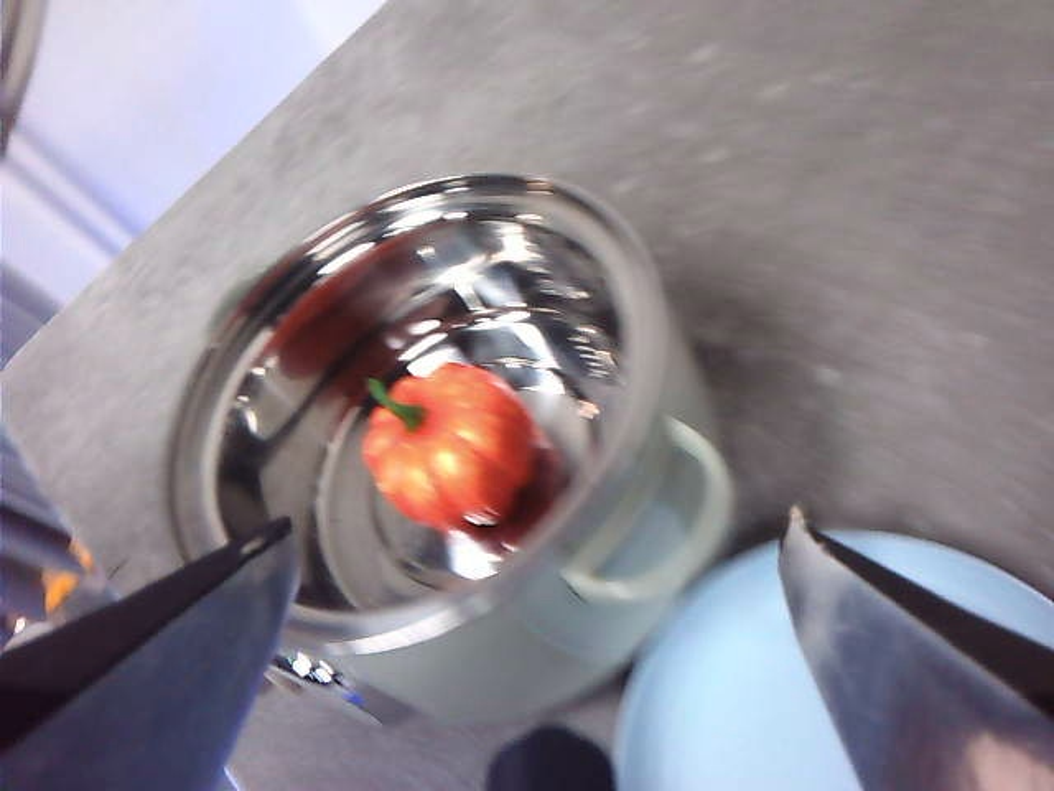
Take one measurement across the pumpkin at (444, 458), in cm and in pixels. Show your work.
Physical size ≈ 7.5 cm
Edge pixels: (401, 512), (505, 386)
Size in the image = √((505 − 401)² + (512 − 386)²) = 163 px
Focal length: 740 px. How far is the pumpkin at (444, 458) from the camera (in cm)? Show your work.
Depth = focal length × physical size / size in the image = 740 × 7.5 / 163 = 34.0 cm
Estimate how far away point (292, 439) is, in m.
0.39
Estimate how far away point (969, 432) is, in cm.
35.4
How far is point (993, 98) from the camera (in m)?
0.45
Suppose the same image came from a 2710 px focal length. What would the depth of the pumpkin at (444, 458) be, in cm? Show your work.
Depth = focal length × physical size / size in the image = 2710 × 7.5 / 163 = 124.7 cm
